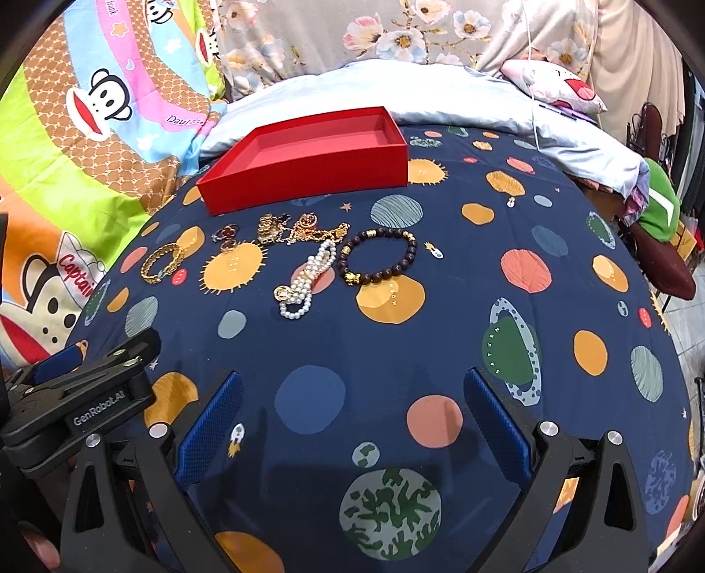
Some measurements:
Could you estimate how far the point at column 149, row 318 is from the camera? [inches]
Its depth is about 8.0 inches.
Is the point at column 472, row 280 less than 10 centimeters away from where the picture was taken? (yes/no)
no
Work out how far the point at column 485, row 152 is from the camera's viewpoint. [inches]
13.5 inches or so.
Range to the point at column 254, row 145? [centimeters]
Somewhere near 41.2 centimeters.
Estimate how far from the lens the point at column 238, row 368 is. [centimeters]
The point at column 238, row 368 sits about 16.5 centimeters away.
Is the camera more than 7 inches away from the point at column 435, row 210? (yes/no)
yes
